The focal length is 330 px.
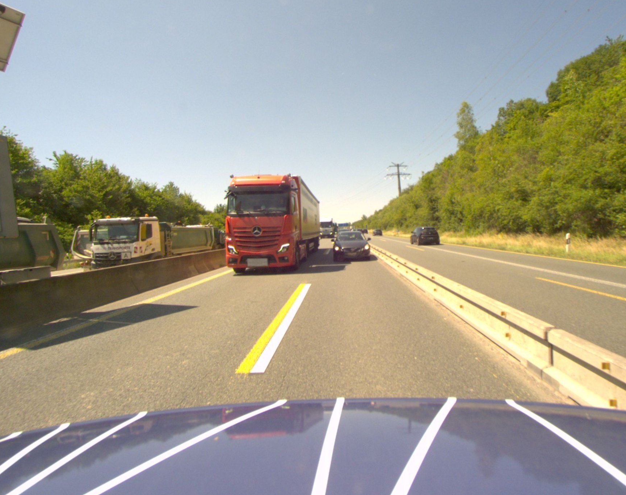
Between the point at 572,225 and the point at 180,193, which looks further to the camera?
the point at 180,193

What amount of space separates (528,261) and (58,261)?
17.4 metres

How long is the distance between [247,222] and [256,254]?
3.88 feet

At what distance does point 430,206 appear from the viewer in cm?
4452

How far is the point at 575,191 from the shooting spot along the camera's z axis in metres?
15.8

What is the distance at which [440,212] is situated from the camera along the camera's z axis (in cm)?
4201

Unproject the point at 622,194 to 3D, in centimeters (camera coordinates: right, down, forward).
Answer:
(1403, -237, 1360)

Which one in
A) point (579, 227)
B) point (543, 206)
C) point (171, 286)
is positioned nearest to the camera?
point (171, 286)

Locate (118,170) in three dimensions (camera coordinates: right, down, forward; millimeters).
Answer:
(-31340, -12614, 56318)

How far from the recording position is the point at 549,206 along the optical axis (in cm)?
1863

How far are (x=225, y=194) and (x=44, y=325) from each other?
694 centimetres

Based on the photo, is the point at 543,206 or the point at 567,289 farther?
the point at 543,206

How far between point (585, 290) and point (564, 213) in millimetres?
12341

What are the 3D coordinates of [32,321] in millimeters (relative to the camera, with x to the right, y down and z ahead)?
(-5144, 1357, 6664)

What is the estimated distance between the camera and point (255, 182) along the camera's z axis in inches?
481

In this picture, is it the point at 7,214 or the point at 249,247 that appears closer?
the point at 7,214

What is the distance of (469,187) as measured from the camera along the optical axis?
39895 mm

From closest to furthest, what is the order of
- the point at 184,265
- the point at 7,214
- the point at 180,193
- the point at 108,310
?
the point at 7,214, the point at 108,310, the point at 184,265, the point at 180,193

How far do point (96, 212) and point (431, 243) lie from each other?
3849 centimetres

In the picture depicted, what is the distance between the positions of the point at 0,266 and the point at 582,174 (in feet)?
77.5

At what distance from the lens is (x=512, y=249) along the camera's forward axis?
17.8 metres

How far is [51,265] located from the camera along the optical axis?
11544mm

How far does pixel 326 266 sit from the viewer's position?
1484cm
